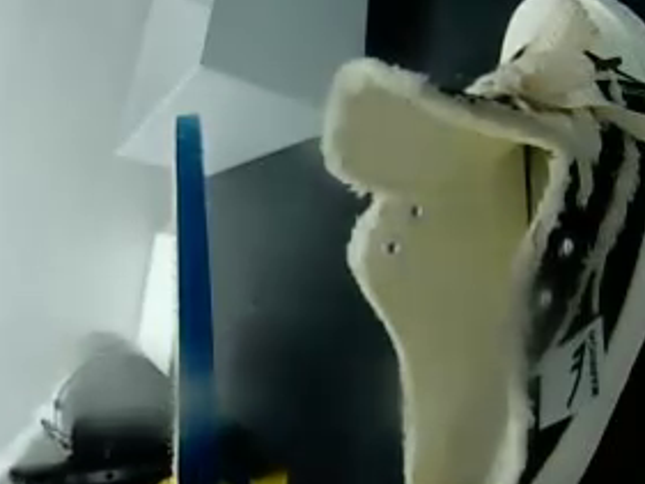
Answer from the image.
**Question:** Please tell me the depth of the shoe at [494, 276] as seen from the camera.
**Answer:** Around 0.211 m

**Question:** Seen from the camera, which is farther off, the spot at pixel [338, 411] or the spot at pixel [210, 131]?
**Answer:** The spot at pixel [210, 131]

**Question:** Guess how far the spot at pixel [597, 306] is from the lens.
**Answer:** Around 0.157 m

**Question:** What's the z-distance of the spot at pixel [538, 342] from the camera?
**Answer:** Around 0.143 m

**Question:** From where this photo was taken, how far away is the spot at pixel [297, 480]?
**Answer:** Around 0.365 m

**Question:** In three-dimensional space, how far apart are the spot at pixel [67, 88] and the shoe at [494, 276]?
**Answer:** Around 1.507 m

**Question:** How far away from the viewer does the spot at pixel [67, 88] sit?
**Answer:** Around 1.337 m

**Question:** Camera distance of the spot at pixel [313, 79]?
**Answer:** Around 0.386 m

